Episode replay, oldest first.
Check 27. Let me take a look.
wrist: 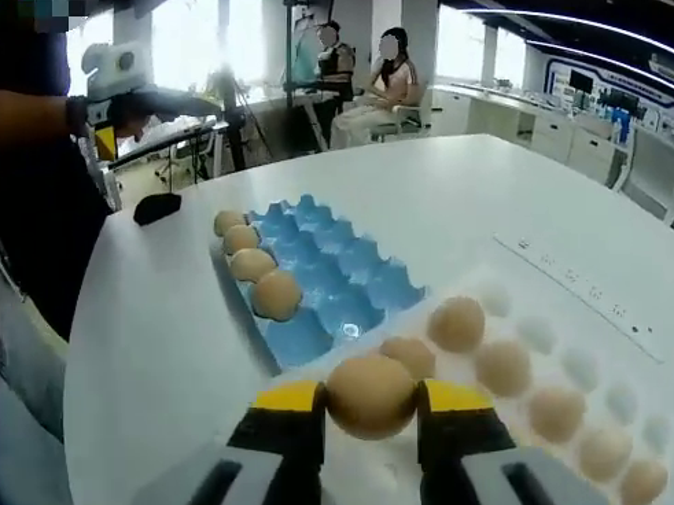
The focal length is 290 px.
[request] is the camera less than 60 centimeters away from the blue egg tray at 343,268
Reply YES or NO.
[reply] YES
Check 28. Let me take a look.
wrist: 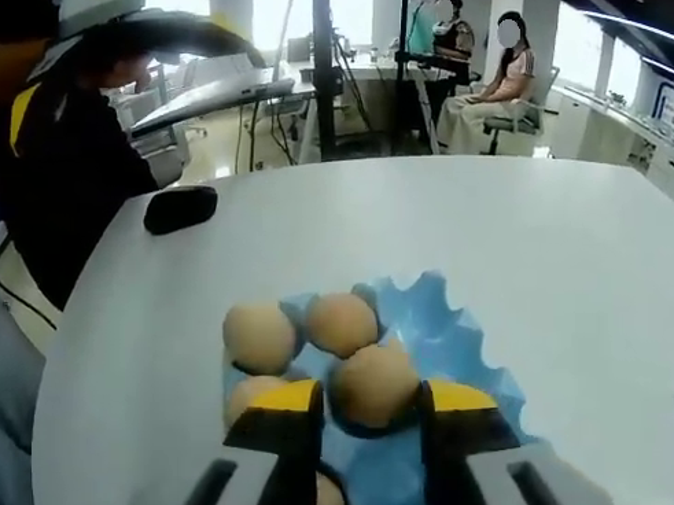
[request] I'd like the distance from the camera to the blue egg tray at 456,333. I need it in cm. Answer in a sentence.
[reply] The blue egg tray at 456,333 sits about 15.3 centimeters away.
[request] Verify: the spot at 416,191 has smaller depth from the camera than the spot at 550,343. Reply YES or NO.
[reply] NO
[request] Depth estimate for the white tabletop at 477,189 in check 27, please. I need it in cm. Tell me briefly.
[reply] Depth: 47.4 centimeters.
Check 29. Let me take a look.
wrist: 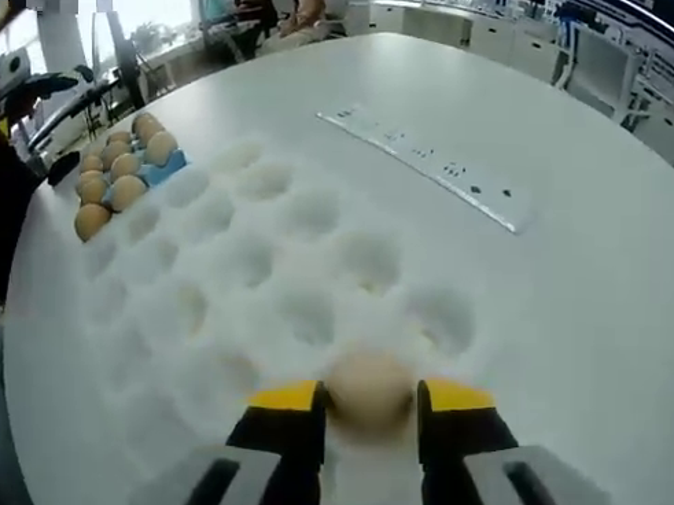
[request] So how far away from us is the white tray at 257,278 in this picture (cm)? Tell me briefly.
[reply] About 16.3 centimeters.
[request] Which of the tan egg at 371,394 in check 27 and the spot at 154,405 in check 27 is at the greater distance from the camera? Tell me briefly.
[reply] Probably the spot at 154,405 in check 27.
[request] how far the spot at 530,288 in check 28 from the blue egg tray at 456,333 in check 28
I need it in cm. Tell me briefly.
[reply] Straight line: 11.0 centimeters.
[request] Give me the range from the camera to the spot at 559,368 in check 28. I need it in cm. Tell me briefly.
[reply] Somewhere near 14.8 centimeters.
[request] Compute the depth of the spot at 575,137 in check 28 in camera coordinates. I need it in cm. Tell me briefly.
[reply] Around 185.6 centimeters.
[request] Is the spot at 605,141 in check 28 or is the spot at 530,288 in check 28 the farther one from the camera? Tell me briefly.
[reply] Looks like the spot at 605,141 in check 28.
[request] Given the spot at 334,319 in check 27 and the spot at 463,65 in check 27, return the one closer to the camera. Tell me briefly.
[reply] Going with the spot at 334,319 in check 27.
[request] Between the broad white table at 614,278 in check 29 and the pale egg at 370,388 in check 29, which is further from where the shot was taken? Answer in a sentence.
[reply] The broad white table is further away.
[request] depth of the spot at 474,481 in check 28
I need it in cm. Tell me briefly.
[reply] About 4.1 centimeters.
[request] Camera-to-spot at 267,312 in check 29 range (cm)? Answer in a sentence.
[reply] The camera is 15.0 centimeters from the spot at 267,312 in check 29.
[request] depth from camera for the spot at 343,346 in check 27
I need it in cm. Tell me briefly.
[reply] Depth: 19.5 centimeters.
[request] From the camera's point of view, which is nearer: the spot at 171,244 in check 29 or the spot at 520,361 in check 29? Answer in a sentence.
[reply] The spot at 520,361 in check 29 is closer to the camera.
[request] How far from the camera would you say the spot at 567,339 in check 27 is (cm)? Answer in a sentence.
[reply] It's about 17.5 centimeters away.
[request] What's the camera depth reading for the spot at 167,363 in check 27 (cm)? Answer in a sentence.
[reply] Its depth is about 21.6 centimeters.
